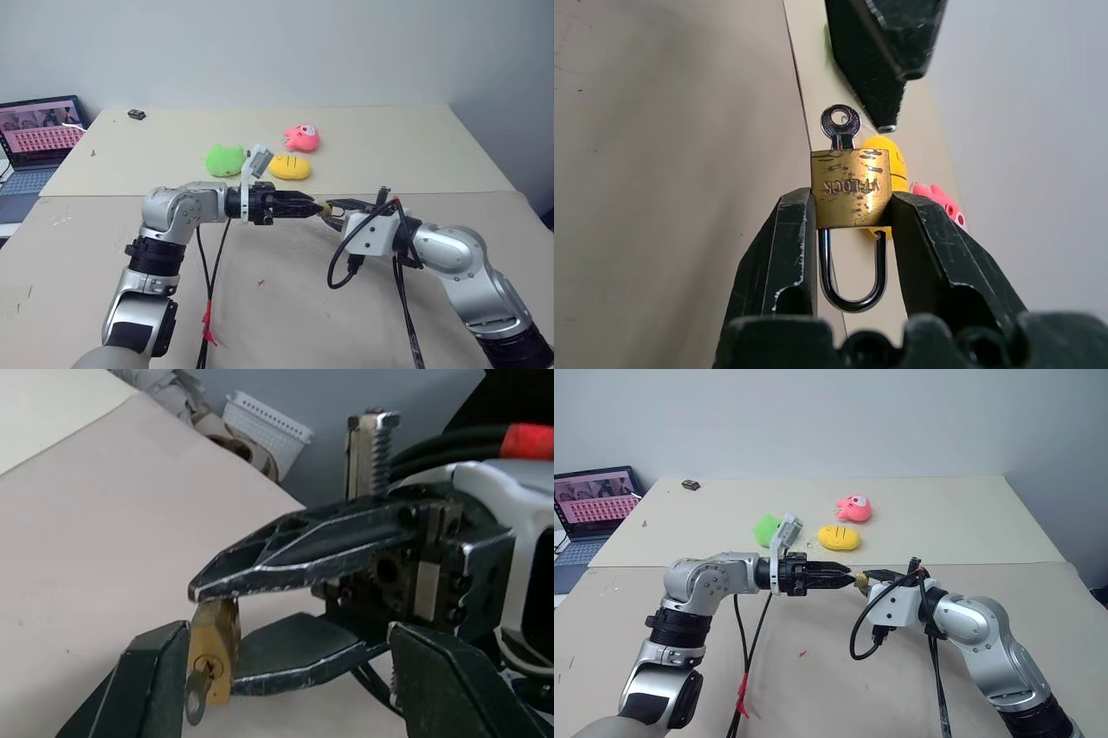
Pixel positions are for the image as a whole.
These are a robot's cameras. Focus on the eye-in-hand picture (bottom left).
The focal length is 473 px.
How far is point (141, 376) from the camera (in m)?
0.92
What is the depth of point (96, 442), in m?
0.41
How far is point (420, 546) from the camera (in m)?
0.15
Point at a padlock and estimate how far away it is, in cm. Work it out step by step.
Pixel: (212, 659)
Endpoints: (209, 701), (218, 599)
Span in pixels = √((218 - 209)² + (701 - 599)²) = 102 px
Physical span ≈ 2.6 cm
Depth = focal length × physical span / span in pixels = 473 × 2.6 / 102 = 12.1 cm
